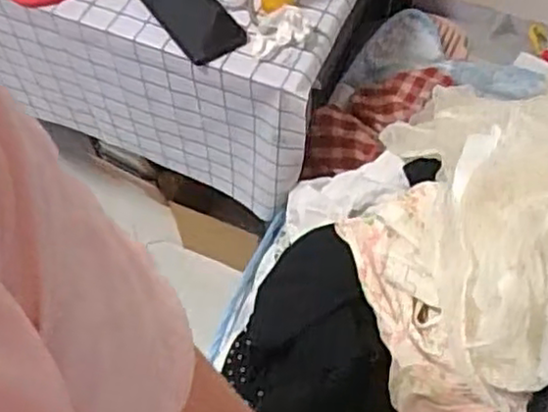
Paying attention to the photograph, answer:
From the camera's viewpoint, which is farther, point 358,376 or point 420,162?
point 420,162

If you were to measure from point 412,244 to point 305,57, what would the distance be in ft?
0.916

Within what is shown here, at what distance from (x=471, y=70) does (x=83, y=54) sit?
1.862 feet

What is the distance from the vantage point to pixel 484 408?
23.02 inches

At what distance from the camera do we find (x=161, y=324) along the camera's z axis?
0.307 metres

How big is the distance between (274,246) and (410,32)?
40.1cm

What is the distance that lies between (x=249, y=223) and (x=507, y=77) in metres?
0.494

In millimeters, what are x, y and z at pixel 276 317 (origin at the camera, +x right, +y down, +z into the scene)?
(4, 120, 749)

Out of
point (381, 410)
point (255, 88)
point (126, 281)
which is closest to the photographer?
point (126, 281)

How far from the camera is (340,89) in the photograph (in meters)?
1.091

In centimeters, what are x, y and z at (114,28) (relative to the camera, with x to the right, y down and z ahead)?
(-19.3, -21.4, 85.8)

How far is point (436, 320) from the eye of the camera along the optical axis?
62.3 centimetres

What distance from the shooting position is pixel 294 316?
2.424ft

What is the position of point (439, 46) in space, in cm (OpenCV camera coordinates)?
(26.4, -25.3, 110.9)

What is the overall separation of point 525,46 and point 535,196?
63.7 cm

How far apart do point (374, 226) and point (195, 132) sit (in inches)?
13.22

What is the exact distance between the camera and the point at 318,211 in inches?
35.68

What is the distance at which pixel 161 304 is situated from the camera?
1.021 feet

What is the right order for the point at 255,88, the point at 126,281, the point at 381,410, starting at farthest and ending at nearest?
the point at 255,88, the point at 381,410, the point at 126,281

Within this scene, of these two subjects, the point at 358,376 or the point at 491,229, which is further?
the point at 358,376

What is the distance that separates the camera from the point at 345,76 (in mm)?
1084

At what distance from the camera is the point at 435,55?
1.116 m

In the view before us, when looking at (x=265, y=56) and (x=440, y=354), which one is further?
(x=265, y=56)
